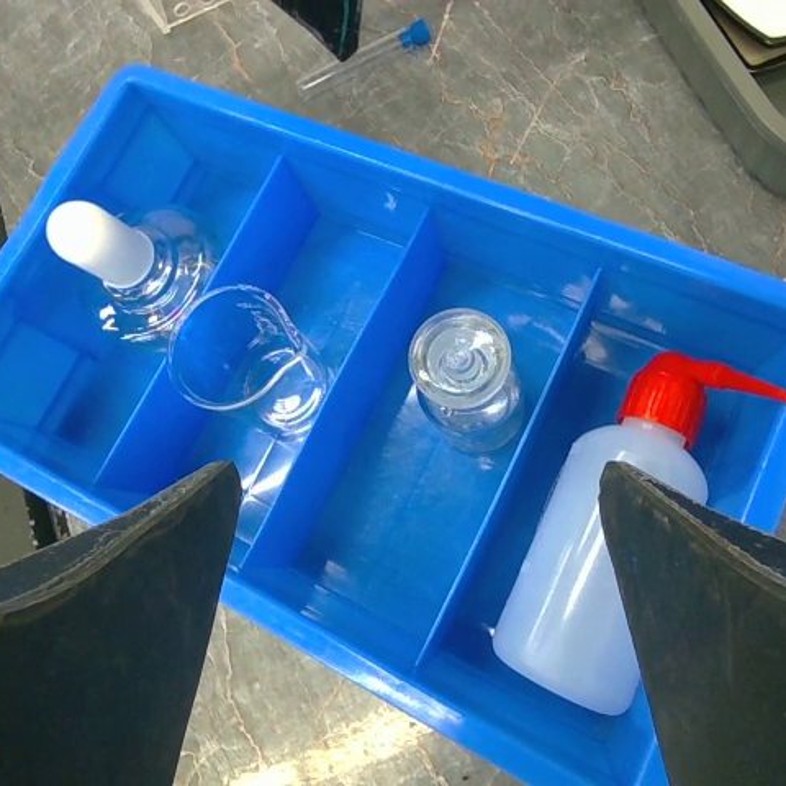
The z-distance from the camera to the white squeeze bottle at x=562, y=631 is 24 centimeters.
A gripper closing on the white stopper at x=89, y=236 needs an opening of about 3 centimeters.
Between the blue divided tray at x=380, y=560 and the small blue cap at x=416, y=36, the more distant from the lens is the small blue cap.
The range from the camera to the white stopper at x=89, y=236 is 27 centimeters.
